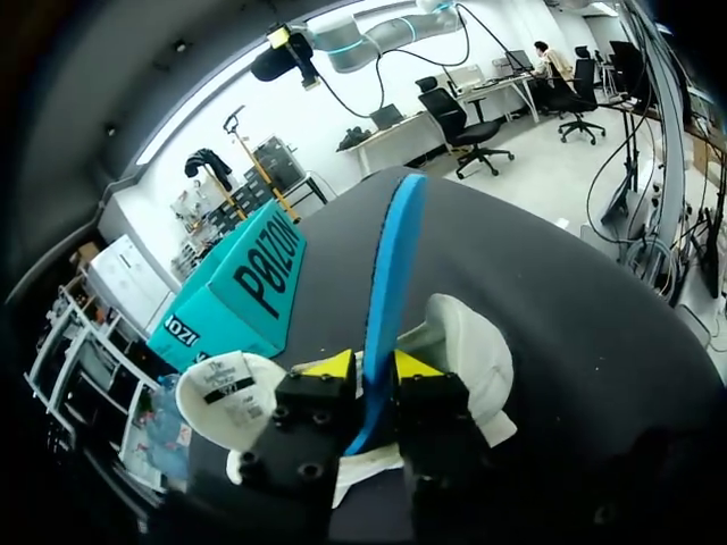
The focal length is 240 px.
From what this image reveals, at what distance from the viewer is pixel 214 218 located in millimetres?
2458

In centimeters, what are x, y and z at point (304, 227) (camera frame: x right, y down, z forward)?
(-21.8, -13.6, 79.4)

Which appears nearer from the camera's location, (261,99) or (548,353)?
(548,353)

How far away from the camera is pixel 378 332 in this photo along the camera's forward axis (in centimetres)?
9.8

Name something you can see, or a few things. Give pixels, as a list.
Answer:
- sneaker (471, 352)
- insole (393, 261)

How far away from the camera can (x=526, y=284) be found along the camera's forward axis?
0.702 ft

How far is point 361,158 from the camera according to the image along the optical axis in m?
2.719

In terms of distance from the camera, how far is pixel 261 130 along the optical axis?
2401 millimetres

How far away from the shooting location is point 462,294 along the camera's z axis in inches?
9.99

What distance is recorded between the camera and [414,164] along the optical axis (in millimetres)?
3119

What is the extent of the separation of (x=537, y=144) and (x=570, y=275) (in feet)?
9.128

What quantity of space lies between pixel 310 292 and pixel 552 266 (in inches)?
15.28

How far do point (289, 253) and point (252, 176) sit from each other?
2432 mm

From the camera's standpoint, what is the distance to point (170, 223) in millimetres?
2597

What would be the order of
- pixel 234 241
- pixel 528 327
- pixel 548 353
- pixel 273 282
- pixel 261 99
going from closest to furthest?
pixel 548 353 → pixel 528 327 → pixel 273 282 → pixel 234 241 → pixel 261 99

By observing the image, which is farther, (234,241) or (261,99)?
(261,99)

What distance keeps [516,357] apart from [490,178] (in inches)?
86.39

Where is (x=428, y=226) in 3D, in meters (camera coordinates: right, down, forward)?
(0.103, -0.070, 0.397)
